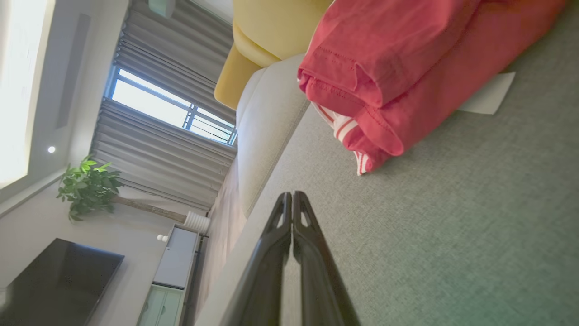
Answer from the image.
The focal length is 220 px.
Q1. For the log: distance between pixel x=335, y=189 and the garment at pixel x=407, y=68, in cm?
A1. 12 cm

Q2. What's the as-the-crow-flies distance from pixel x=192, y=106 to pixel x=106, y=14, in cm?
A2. 147 cm

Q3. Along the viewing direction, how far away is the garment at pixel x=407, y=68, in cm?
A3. 12 cm

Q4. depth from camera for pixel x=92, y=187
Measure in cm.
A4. 277 cm

